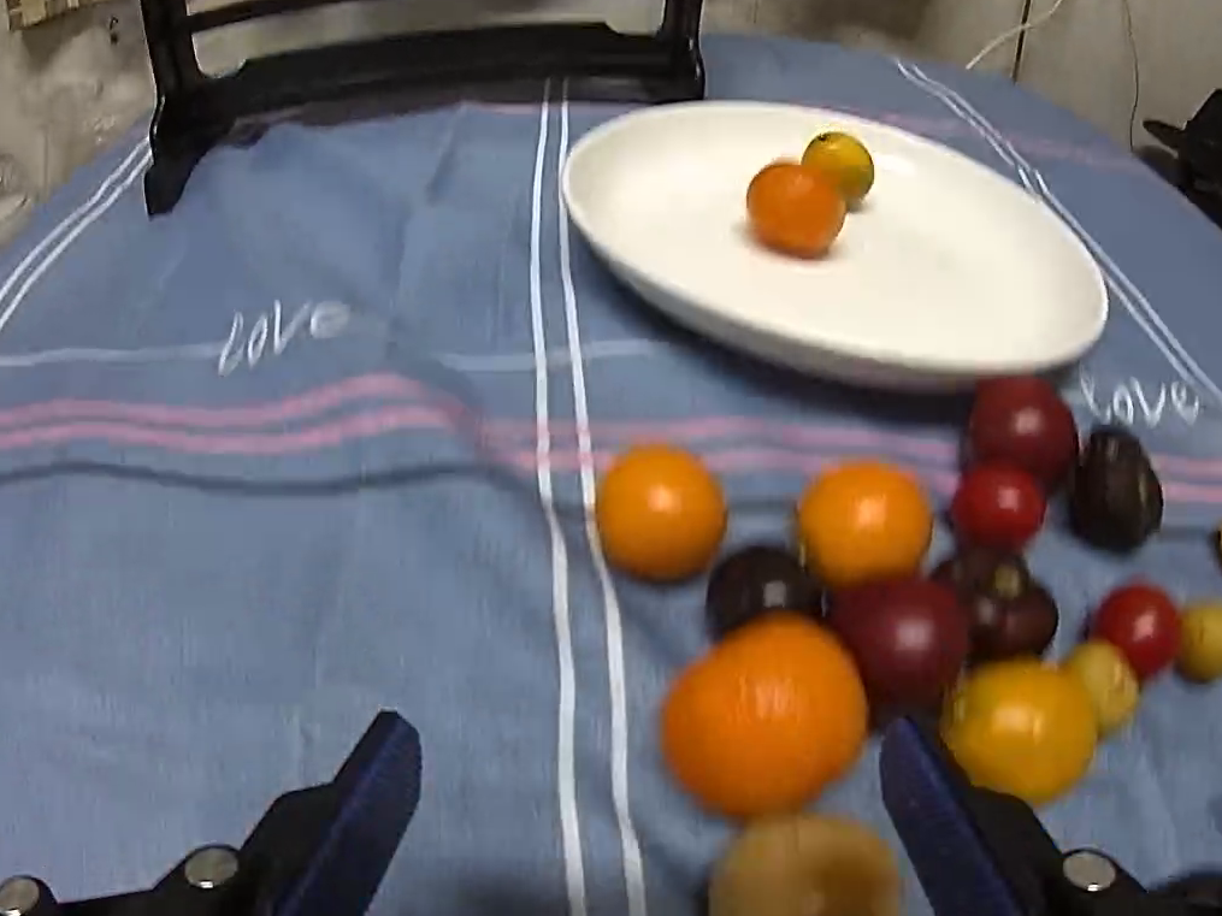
| gripper opening for the small orange mandarin at [657, 502] | 0.034 meters. |
| the small orange mandarin at [657, 502] distance from the white plate at [951, 279] | 0.223 meters. |
| farther one between the white plate at [951, 279] and the small orange mandarin at [657, 502] | The white plate. |
